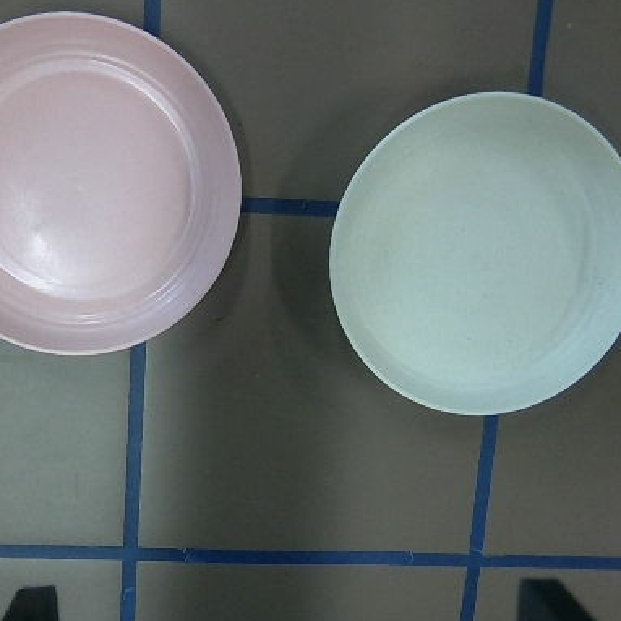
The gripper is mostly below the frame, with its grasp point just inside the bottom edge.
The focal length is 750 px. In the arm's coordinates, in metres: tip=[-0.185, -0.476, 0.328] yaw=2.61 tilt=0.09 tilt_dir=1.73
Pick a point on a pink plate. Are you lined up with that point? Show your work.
Pink plate: pixel (70, 188)
Spot straight below the gripper: (214, 328)
Gap right in the picture ~ -0.090 m
Gap up in the picture ~ 0.092 m
Picture right, in the arm's axes = (cos(yaw), sin(yaw)) = (cos(2.61), sin(2.61)) = (-0.862, 0.507)
Picture up, in the arm's axes = (-sin(yaw), cos(yaw)) = (-0.507, -0.862)
Move = gap right * picture right + gap up * picture up = -0.090 * (-0.862, 0.507) + 0.092 * (-0.507, -0.862) = (0.031, -0.125) m
New position = tip + move = (-0.185, -0.476) + (0.031, -0.125) = (-0.154, -0.601) m
Length of the move = sqrt(0.031**2 + (-0.125)**2) = 0.129 m
Lined up (within 0.02 m)? 0.129 >= 0.02, so no
